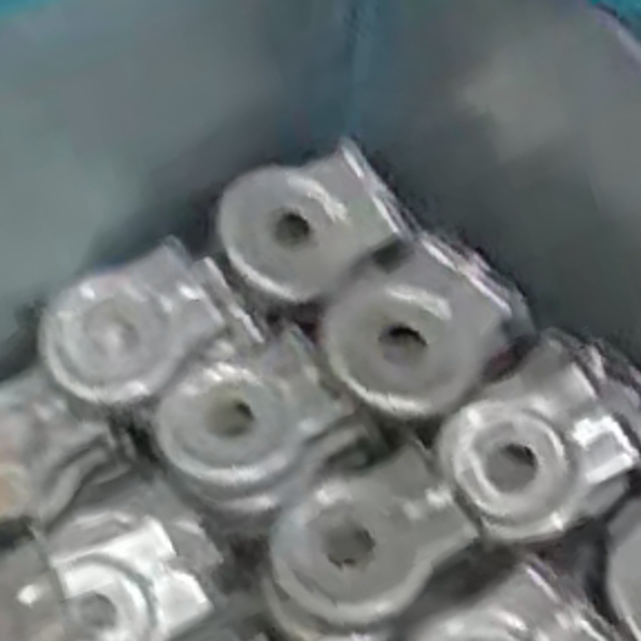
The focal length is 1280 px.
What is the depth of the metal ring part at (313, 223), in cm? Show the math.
Opposite edges: (233, 269), (371, 165)
Actual span ≈ 11.9 cm
Span in the image = √((371 − 233)² + (269 − 165)²) = 173 px
Depth = focal length × actual span ÷ span in the image = 1280 × 11.9 ÷ 173 = 88.0 cm
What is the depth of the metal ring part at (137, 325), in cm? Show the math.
Opposite edges: (48, 375), (226, 279)
Actual span ≈ 13.6 cm
Span in the image = √((226 − 48)² + (375 − 279)²) = 202 px
Depth = focal length × actual span ÷ span in the image = 1280 × 13.6 ÷ 202 = 86.2 cm
